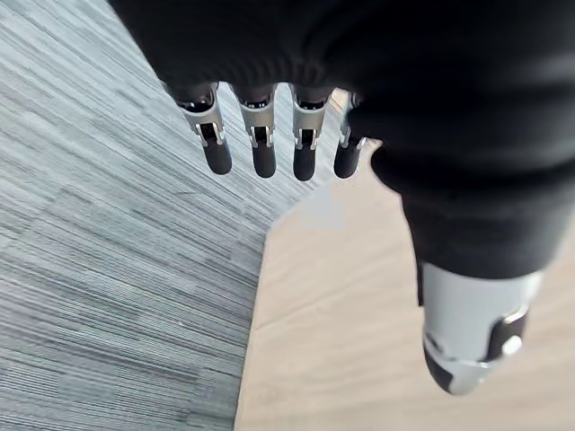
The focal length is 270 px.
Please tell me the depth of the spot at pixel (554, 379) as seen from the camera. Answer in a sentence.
The camera is 11.6 inches from the spot at pixel (554, 379).
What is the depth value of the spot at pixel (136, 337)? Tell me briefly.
Approximately 23.4 inches.
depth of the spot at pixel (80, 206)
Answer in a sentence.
The depth is 25.7 inches.
